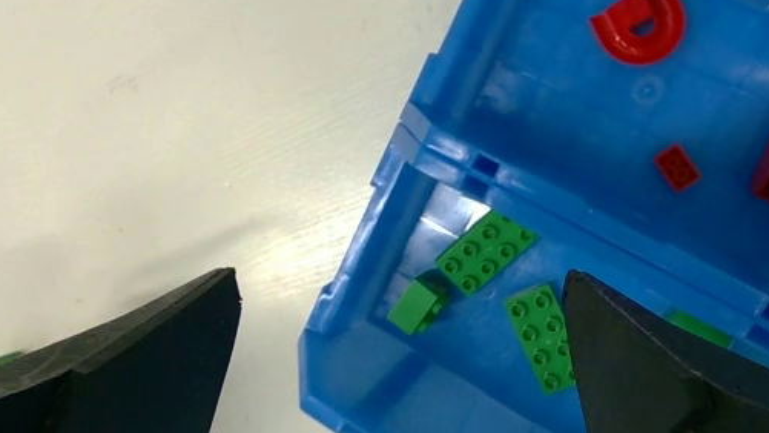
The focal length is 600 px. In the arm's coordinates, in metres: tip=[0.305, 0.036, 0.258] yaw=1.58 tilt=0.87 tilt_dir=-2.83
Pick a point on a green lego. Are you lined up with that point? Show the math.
Green lego: at (495, 241)
Going straight down, the gripper lands at: (542, 220)
Error right in the image ≈ -0.026 m
Error up in the image ≈ -0.013 m
Image right, in the arm's axes = (cos(yaw), sin(yaw)) = (cos(1.58), sin(1.58)) = (-0.009, 1.000)
Image up, in the arm's axes = (-sin(yaw), cos(yaw)) = (-1.000, -0.009)
Move = error right × image right + error up × image up = -0.026 × (-0.009, 1.000) + (-0.013) × (-1.000, -0.009) = (0.013, -0.026) m
Target = tip + move = (0.305, 0.036) + (0.013, -0.026) = (0.318, 0.010) m
Length of the move = √(0.013² + (-0.026)²) = 0.029 m
Lined up (within 0.02 m)? 0.029 ≥ 0.02, so no
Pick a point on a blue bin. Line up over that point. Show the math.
Blue bin: at (525, 123)
Going straight down, the gripper lands at: (542, 220)
Error right in the image ≈ -0.011 m
Error up in the image ≈ 0.059 m
Image right, in the arm's axes = (cos(yaw), sin(yaw)) = (cos(1.58), sin(1.58)) = (-0.009, 1.000)
Image up, in the arm's axes = (-sin(yaw), cos(yaw)) = (-1.000, -0.009)
Move = error right × image right + error up × image up = -0.011 × (-0.009, 1.000) + 0.059 × (-1.000, -0.009) = (-0.059, -0.012) m
Target = tip + move = (0.305, 0.036) + (-0.059, -0.012) = (0.246, 0.024) m
Length of the move = √((-0.059)² + (-0.012)²) = 0.060 m
Lined up already (within 0.02 m)? 0.060 ≥ 0.02, so no
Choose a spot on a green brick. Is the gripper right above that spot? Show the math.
Green brick: at (424, 300)
Going straight down, the gripper lands at: (542, 220)
Error right in the image ≈ -0.065 m
Error up in the image ≈ -0.048 m
Image right, in the arm's axes = (cos(yaw), sin(yaw)) = (cos(1.58), sin(1.58)) = (-0.009, 1.000)
Image up, in the arm's axes = (-sin(yaw), cos(yaw)) = (-1.000, -0.009)
Move = error right × image right + error up × image up = -0.065 × (-0.009, 1.000) + (-0.048) × (-1.000, -0.009) = (0.049, -0.065) m
Target = tip + move = (0.305, 0.036) + (0.049, -0.065) = (0.354, -0.029) m
Length of the move = √(0.049² + (-0.065)²) = 0.081 m
Lined up (within 0.02 m)? 0.081 ≥ 0.02, so no
